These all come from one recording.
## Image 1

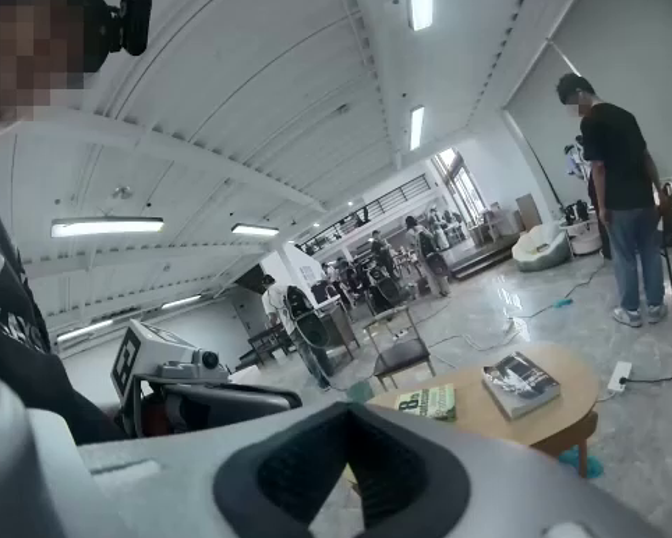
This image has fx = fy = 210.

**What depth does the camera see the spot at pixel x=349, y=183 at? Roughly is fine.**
4.5 meters

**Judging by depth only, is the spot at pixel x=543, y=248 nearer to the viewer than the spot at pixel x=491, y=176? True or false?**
True

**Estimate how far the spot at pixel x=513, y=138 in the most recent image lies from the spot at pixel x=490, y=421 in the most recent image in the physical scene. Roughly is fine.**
4.6 meters

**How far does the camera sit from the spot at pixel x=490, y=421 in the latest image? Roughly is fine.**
0.5 meters

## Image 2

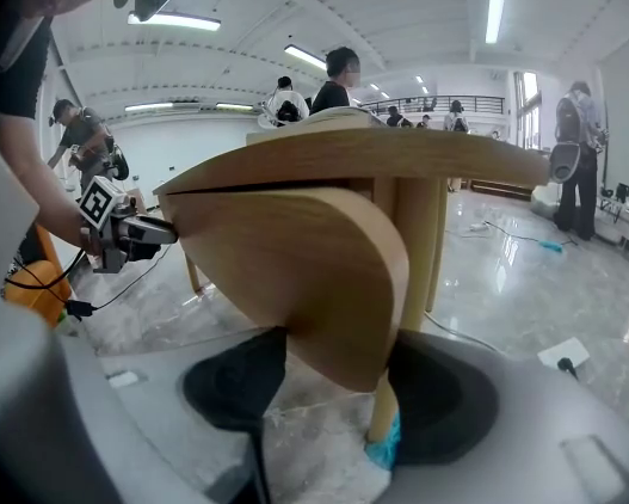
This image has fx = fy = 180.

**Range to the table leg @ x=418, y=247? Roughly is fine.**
0.1 meters

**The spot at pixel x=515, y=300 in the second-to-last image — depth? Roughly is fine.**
1.9 meters

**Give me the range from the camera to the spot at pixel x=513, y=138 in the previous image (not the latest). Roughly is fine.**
2.8 meters

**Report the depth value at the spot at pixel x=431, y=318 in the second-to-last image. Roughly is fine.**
2.8 meters

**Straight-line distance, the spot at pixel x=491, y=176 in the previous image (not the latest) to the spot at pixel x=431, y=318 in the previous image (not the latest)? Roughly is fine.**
3.7 meters

